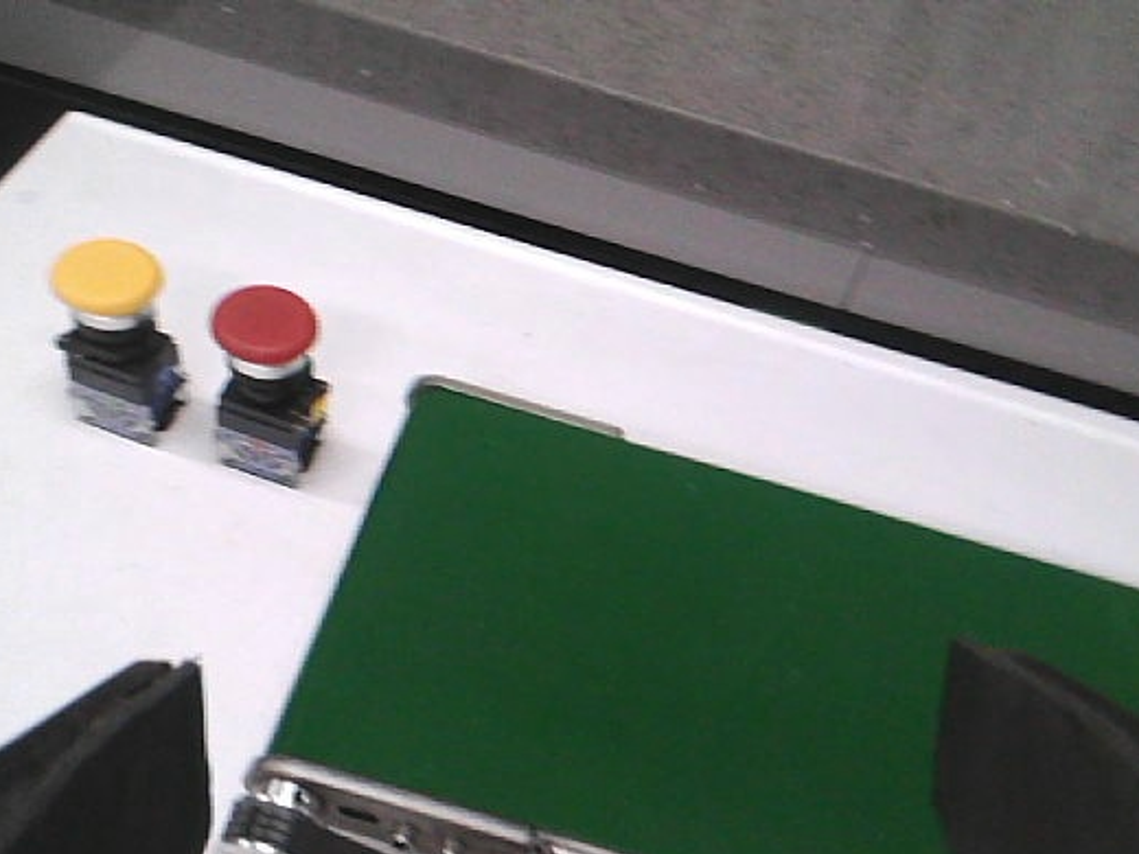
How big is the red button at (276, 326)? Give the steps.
Physical size ≈ 3.6 cm
Endpoints: (213, 326), (316, 326)
Size in pixels = 316 - 213 = 103 px
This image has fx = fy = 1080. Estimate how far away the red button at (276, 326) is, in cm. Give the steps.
Distance from the camera = focal length · physical size / size in pixels = 1080 · 3.6 / 103 = 37.7 cm
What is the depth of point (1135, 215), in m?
0.510
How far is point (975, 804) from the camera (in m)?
0.104
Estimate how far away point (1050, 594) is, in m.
0.390
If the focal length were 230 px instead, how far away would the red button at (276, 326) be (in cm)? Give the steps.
Distance from the camera = focal length · physical size / size in pixels = 230 · 3.6 / 103 = 8.0 cm
